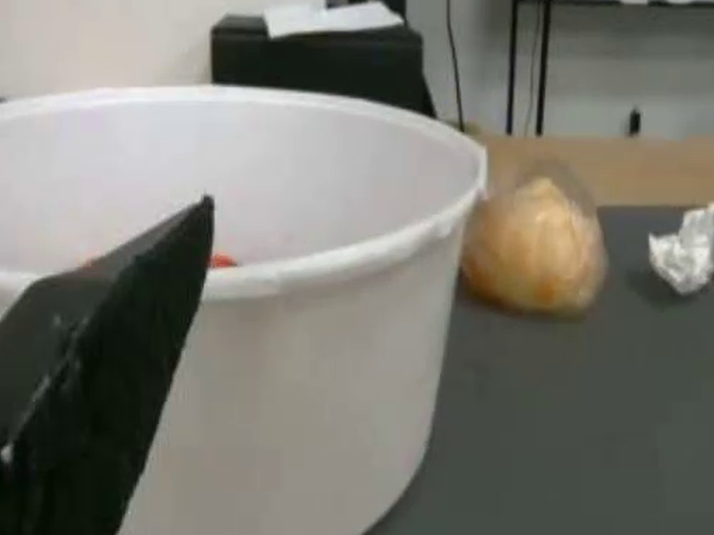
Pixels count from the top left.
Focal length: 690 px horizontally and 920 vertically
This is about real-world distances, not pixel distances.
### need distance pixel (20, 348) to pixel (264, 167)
11.3in

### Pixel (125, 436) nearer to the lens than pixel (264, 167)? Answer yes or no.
yes

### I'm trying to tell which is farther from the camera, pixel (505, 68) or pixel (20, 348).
pixel (505, 68)

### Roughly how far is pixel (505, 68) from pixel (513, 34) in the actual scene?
10.2in

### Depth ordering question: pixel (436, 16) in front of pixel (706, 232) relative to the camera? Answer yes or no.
no

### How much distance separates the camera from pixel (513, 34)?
104.7in

